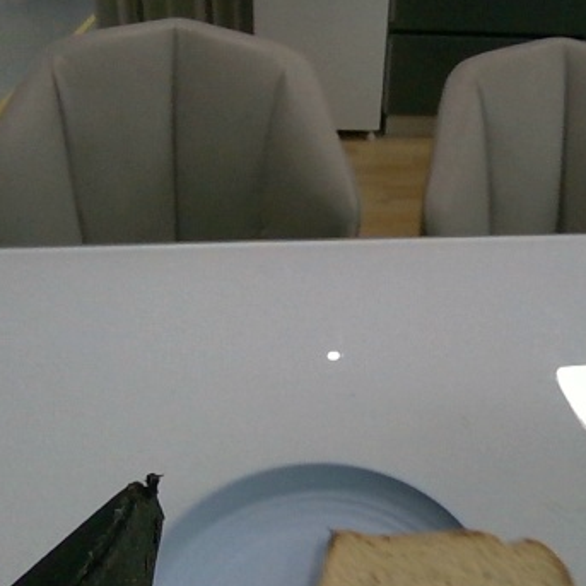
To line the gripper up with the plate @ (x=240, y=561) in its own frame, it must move 24.8 centimeters down.
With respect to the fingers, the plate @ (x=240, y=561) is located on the left.
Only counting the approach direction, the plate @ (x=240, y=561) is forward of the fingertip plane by 20.0 centimeters.
